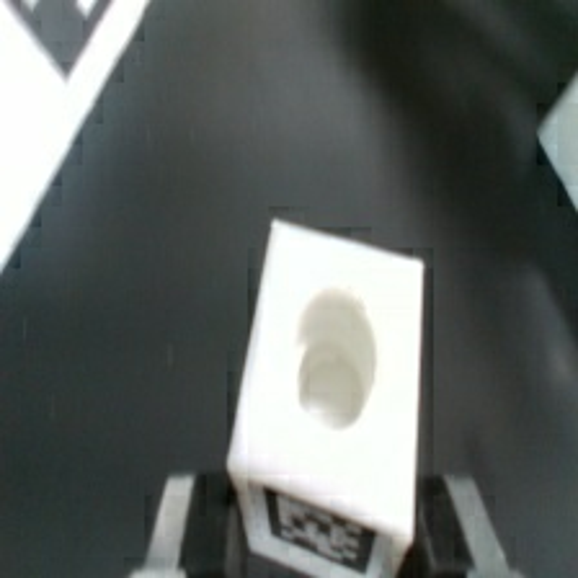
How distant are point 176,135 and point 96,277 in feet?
0.145

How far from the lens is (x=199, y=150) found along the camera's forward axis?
16.8cm

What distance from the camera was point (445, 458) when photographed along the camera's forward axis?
155 mm

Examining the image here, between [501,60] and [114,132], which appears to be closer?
[114,132]

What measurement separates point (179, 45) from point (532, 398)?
0.167 m

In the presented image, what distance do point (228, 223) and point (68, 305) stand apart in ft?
0.201

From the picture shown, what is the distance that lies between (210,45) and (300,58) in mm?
39

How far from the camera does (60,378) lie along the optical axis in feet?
0.483

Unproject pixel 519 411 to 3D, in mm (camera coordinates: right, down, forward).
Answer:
(89, 28, 161)

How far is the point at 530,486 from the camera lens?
0.156m

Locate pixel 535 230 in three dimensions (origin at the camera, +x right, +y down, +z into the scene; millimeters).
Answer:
(104, -13, 176)

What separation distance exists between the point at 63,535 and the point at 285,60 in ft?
0.438

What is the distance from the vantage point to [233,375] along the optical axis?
15.3 centimetres

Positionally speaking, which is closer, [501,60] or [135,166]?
[135,166]

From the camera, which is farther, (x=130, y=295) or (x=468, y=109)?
(x=468, y=109)

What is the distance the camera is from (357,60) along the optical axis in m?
0.183

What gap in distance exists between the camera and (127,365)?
150mm

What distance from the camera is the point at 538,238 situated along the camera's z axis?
0.576 ft

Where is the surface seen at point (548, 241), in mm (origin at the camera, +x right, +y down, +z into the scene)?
(110, -10, 176)

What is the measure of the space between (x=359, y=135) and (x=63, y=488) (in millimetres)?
137

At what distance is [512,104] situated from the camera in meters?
0.187
